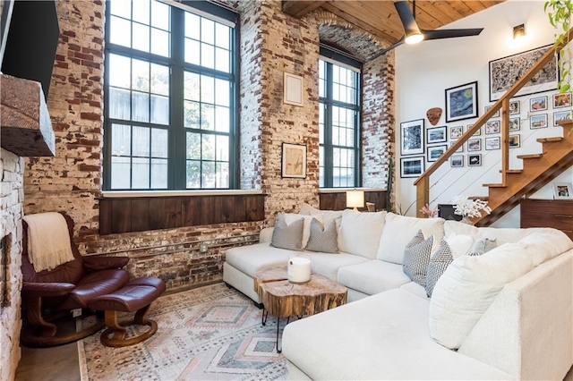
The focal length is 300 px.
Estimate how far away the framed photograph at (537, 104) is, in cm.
438.7
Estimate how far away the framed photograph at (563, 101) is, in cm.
414.1
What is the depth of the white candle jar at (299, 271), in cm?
242.3
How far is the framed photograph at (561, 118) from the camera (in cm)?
419.5
